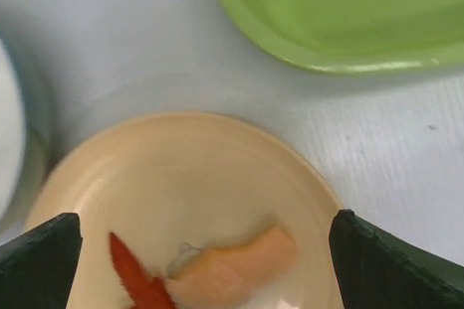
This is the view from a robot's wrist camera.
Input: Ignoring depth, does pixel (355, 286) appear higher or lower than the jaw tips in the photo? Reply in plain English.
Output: In the photo, pixel (355, 286) appears lower than the jaw tips.
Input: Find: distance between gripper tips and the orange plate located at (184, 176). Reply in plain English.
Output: The orange plate located at (184, 176) lies roughly 4.6 inches from the fingertips.
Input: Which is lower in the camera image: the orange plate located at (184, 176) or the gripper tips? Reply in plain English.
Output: The gripper tips are lower in the camera image.
